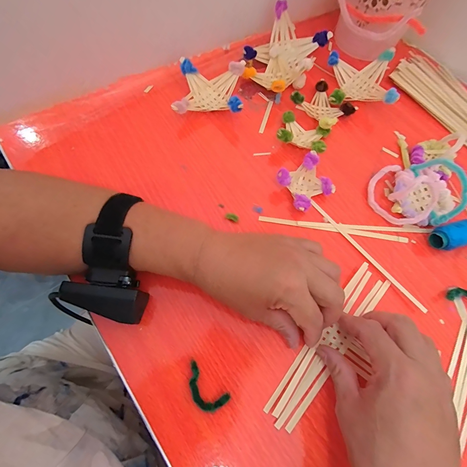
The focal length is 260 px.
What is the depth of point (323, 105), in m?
0.328
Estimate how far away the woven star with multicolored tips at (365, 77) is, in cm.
35.6
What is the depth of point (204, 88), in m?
0.325
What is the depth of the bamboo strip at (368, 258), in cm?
28.4
